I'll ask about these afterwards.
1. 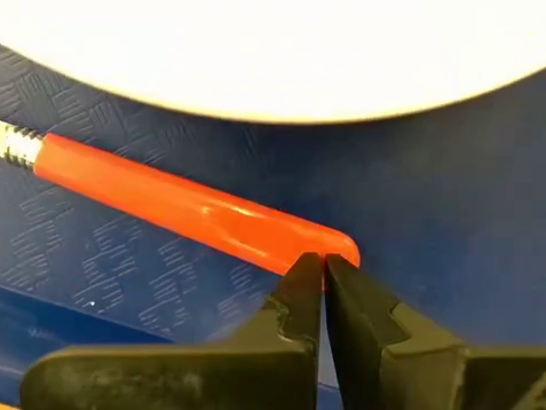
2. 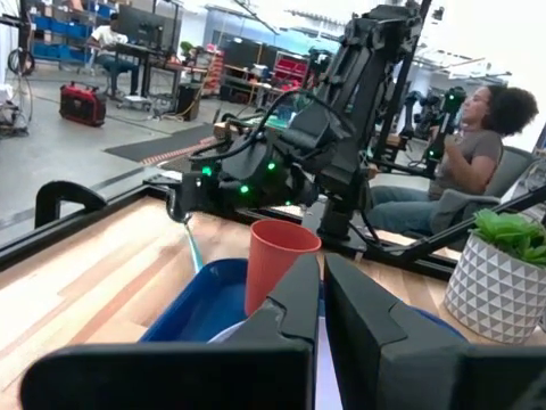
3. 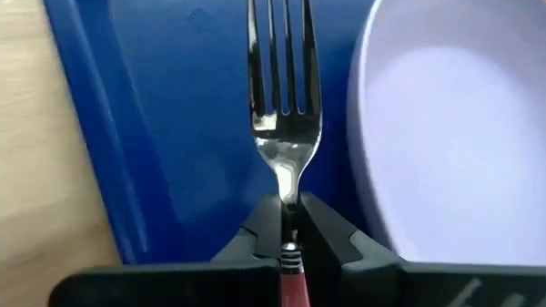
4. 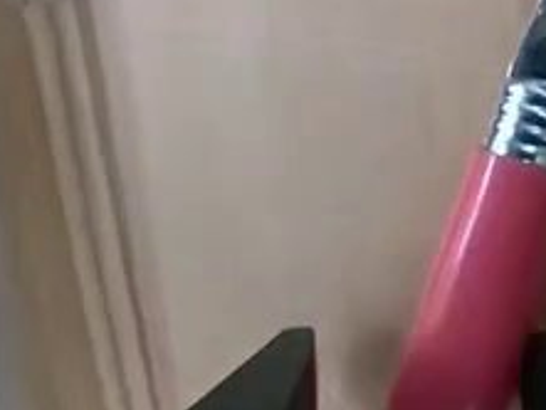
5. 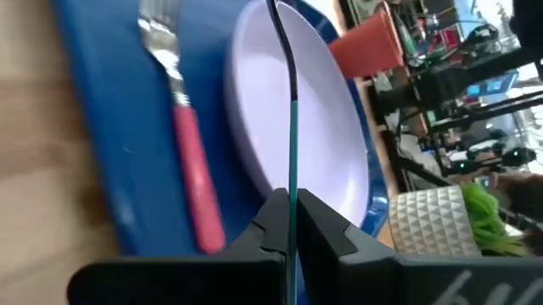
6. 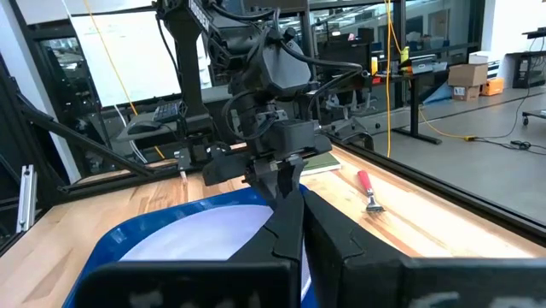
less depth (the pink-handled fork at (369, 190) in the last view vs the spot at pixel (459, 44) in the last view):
the pink-handled fork at (369, 190) in the last view
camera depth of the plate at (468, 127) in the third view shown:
0.191 m
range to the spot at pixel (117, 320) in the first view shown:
0.120 m
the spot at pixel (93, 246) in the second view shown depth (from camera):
0.500 m
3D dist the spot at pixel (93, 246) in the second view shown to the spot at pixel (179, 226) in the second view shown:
0.141 m
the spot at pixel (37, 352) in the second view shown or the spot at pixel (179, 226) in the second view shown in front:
the spot at pixel (37, 352) in the second view shown
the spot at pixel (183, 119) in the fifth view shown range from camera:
0.178 m
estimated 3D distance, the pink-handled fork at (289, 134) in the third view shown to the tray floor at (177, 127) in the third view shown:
0.051 m
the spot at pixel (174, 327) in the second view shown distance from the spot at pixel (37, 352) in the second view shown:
0.116 m
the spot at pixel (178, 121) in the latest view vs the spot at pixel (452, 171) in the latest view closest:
the spot at pixel (178, 121) in the latest view
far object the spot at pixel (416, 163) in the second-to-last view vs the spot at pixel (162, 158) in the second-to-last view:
the spot at pixel (416, 163) in the second-to-last view
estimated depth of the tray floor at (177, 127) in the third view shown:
0.126 m
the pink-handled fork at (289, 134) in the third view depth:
0.107 m
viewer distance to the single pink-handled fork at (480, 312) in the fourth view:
0.091 m
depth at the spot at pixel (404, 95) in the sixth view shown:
3.705 m
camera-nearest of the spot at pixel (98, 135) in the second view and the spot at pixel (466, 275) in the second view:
the spot at pixel (466, 275) in the second view
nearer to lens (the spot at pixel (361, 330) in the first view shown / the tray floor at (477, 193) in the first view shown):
the spot at pixel (361, 330) in the first view shown
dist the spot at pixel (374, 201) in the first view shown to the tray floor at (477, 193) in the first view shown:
0.034 m
